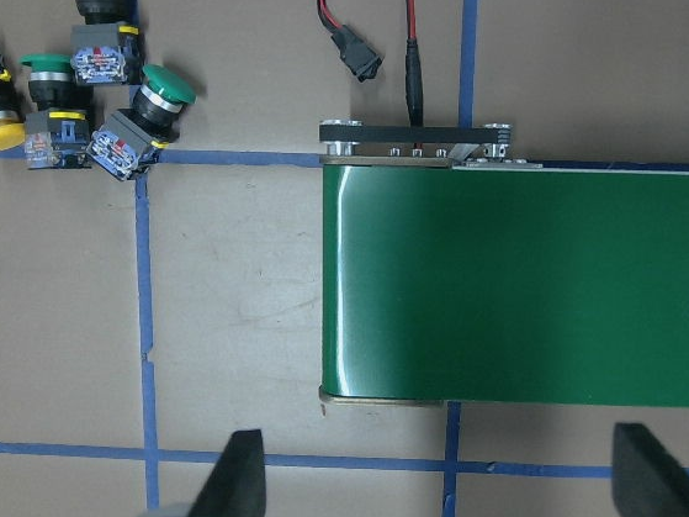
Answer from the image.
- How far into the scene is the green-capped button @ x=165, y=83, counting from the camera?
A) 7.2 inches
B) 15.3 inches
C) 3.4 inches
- B)
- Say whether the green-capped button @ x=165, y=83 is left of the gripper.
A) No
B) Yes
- B)
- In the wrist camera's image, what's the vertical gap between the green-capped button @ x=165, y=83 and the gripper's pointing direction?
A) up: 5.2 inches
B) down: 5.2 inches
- A)
